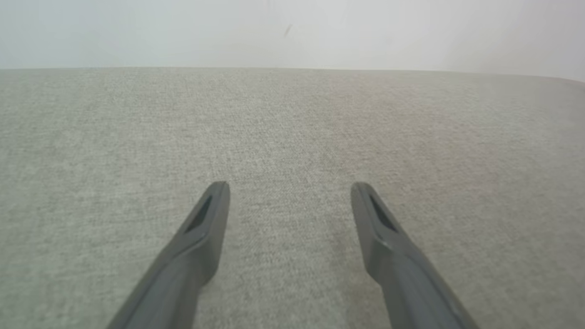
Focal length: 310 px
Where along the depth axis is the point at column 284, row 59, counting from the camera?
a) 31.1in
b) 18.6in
b
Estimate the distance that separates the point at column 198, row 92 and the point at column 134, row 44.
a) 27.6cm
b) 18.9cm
a
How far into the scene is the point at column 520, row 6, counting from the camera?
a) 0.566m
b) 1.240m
a
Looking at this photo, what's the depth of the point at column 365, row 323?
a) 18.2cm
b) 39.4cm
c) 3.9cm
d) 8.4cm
d
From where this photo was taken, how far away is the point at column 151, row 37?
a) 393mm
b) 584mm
a
